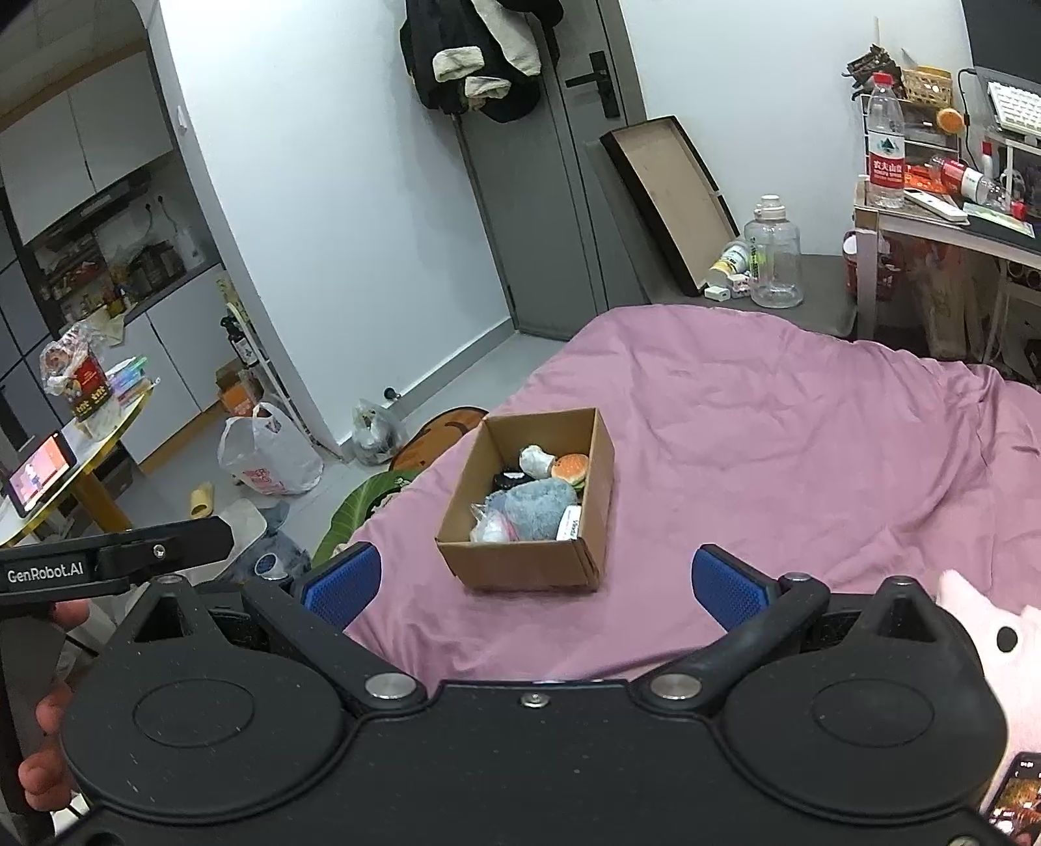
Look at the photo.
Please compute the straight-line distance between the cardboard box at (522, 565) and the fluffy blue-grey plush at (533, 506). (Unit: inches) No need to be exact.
approx. 3 inches
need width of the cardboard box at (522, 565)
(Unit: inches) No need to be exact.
approx. 7 inches
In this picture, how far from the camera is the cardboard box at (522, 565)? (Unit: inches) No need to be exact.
approx. 19 inches
